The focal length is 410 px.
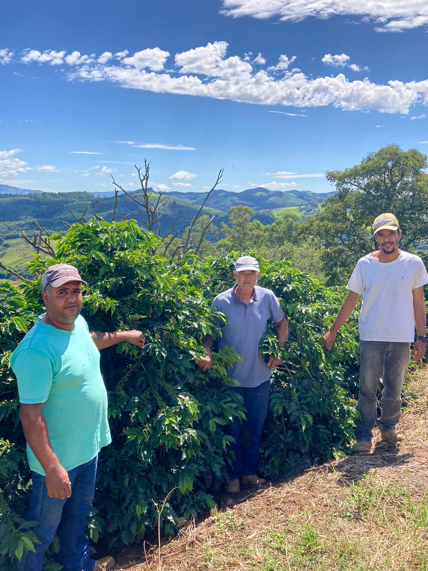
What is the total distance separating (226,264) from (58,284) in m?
2.99

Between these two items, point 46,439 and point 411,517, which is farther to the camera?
point 411,517

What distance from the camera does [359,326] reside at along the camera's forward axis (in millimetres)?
4303

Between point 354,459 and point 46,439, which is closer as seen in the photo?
point 46,439

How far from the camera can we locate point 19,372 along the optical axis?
2405mm

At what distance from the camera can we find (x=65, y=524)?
2.90 meters

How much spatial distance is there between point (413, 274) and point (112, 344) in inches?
116

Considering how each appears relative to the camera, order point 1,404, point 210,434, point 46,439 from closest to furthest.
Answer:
point 46,439 < point 1,404 < point 210,434

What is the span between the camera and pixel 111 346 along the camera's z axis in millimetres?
3618

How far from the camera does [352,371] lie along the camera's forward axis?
18.7 ft

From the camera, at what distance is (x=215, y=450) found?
12.9 feet

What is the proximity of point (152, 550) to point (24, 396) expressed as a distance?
182cm

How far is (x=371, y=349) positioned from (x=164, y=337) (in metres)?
2.16

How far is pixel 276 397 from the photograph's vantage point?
4.39m

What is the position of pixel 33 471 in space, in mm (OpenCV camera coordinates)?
(-1163, 1198, 2650)

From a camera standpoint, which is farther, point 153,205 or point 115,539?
point 153,205

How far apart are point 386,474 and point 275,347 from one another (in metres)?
1.48

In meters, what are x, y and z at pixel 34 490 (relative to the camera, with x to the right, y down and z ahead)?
(-1.17, 1.33, 2.67)

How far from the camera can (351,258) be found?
27146 millimetres

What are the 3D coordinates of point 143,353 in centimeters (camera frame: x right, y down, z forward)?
(-61, 59, 356)

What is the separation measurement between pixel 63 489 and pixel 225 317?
2046mm

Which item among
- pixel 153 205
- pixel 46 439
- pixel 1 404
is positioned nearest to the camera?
pixel 46 439

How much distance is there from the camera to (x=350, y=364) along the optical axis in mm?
5719
